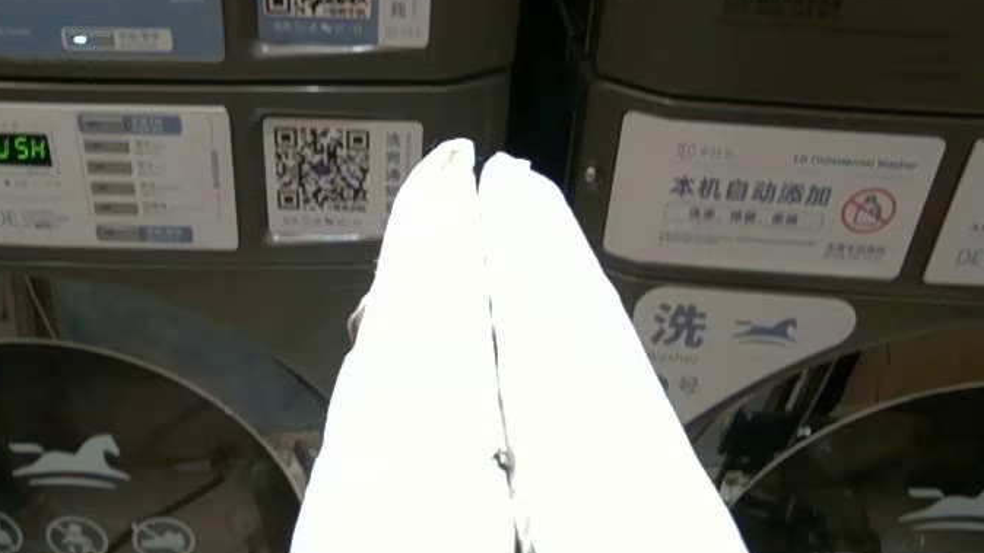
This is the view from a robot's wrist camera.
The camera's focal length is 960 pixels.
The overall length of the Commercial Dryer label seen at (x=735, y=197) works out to 195 millimetres.
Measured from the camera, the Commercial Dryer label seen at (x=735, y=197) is 610 millimetres away.
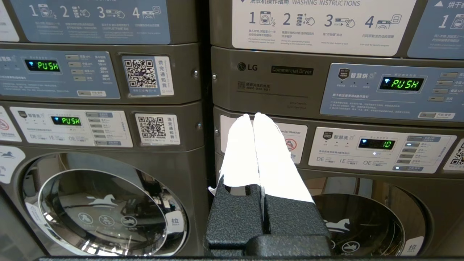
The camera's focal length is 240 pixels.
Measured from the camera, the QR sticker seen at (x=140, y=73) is 500 millimetres away.
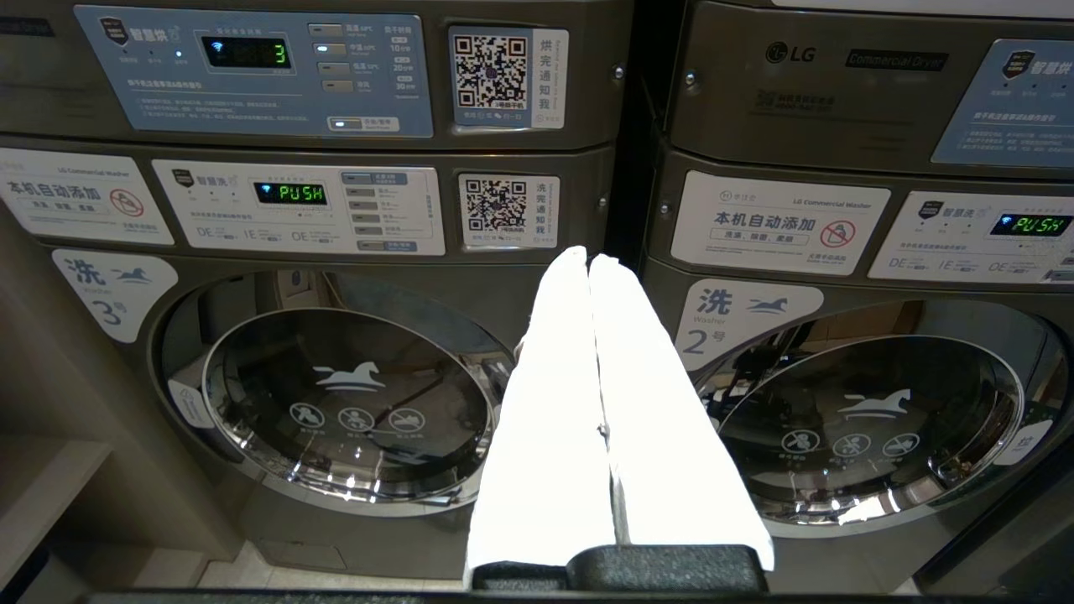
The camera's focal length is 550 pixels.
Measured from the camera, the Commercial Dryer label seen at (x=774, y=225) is 558 millimetres away.
